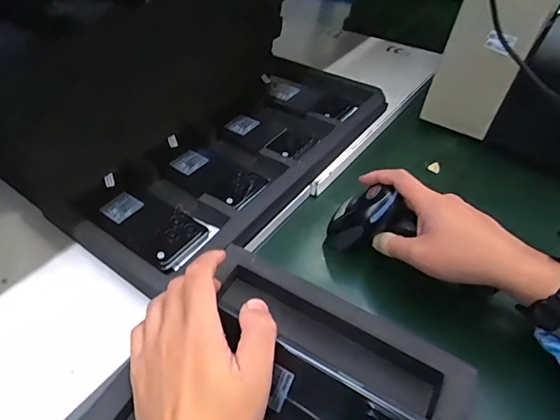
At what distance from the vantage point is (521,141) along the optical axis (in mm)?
625

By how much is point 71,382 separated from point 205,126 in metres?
0.373

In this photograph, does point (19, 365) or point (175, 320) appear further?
point (19, 365)

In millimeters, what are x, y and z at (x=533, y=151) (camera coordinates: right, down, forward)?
(315, -76, 623)

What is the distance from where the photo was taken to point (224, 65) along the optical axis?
0.602m

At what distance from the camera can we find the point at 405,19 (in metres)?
0.992

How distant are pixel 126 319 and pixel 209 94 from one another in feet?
1.111

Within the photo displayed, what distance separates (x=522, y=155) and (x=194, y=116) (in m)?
0.433

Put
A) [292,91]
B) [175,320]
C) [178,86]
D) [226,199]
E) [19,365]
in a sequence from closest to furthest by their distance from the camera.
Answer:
[175,320], [19,365], [226,199], [178,86], [292,91]

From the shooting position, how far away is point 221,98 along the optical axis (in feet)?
1.957

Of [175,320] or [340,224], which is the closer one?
[175,320]

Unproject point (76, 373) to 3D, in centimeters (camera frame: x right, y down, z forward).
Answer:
(-17.5, 14.2, 33.9)

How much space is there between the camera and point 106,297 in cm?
38.8

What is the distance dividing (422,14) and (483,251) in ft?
2.287

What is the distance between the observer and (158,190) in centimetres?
50.3

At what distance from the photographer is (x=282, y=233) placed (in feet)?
2.443

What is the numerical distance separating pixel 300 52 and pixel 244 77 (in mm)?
327

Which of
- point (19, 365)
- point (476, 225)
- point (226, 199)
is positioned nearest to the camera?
point (19, 365)

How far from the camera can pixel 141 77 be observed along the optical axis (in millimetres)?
524

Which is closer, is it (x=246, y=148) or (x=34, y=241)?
(x=34, y=241)

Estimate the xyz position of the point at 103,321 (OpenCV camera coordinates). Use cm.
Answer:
(-16.5, 10.4, 37.0)

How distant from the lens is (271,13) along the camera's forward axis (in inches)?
26.39

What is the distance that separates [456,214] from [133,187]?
34.7 cm
